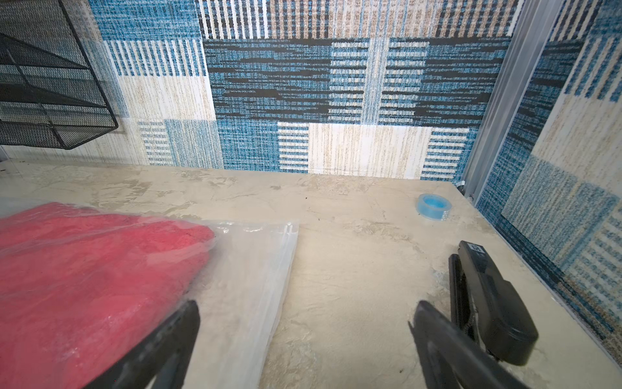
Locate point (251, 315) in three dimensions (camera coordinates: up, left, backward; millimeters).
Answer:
(-123, 61, -234)

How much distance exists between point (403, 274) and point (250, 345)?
0.199m

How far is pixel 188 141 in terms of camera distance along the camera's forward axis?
1.741ft

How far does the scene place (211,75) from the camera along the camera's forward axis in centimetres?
46.1

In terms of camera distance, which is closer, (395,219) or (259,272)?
(259,272)

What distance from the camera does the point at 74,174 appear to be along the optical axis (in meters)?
0.506

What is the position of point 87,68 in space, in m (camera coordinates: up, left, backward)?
(0.237, 0.450, -0.445)

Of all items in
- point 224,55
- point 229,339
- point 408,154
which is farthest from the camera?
point 408,154

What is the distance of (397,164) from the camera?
511mm

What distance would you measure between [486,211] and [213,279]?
1.728 ft

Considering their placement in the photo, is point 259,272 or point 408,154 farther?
point 408,154

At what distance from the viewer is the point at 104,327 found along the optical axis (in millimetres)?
166

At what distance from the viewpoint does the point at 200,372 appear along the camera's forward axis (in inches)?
7.50

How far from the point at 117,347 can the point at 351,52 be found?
0.492m

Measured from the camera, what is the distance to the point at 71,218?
0.902 ft

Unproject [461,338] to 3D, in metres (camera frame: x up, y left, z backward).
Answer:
(-0.043, -0.049, -0.069)

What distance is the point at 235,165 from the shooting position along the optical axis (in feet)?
1.801

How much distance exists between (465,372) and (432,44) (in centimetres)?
48.3

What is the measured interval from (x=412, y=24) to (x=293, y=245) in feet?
1.350

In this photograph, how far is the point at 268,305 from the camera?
9.65 inches

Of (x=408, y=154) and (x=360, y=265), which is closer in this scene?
(x=360, y=265)

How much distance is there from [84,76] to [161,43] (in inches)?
7.69

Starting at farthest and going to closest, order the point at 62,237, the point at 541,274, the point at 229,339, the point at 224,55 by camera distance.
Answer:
the point at 224,55
the point at 541,274
the point at 62,237
the point at 229,339
